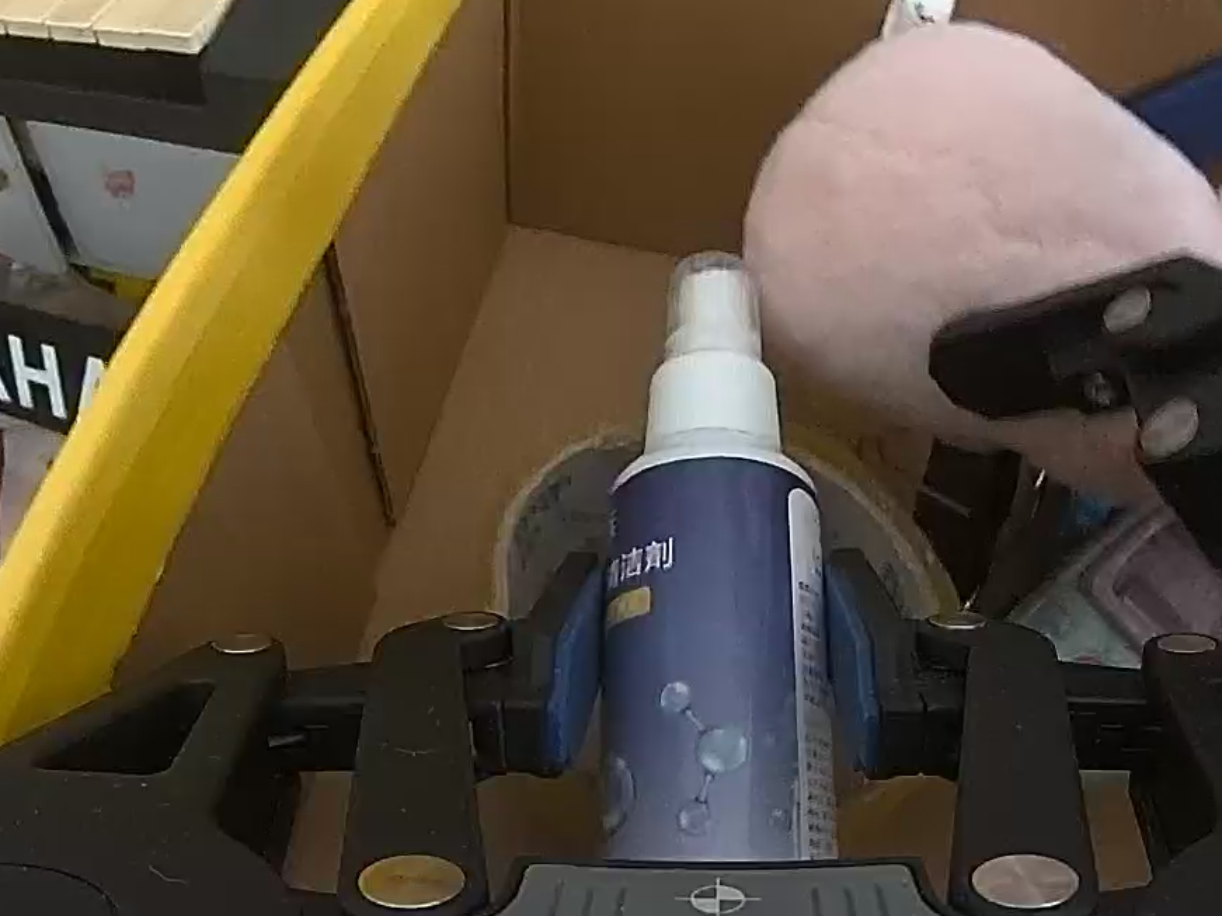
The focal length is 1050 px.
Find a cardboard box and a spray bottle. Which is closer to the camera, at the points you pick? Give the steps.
Cardboard box: at (427, 253), depth ≈ 20.3 cm
Spray bottle: at (717, 617), depth ≈ 12.7 cm
Compare the depths: 12.7 < 20.3
Answer: spray bottle
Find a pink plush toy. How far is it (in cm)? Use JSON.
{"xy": [974, 211], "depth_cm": 16.2}
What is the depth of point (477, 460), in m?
0.238
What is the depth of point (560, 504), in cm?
18.5
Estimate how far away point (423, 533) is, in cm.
22.3
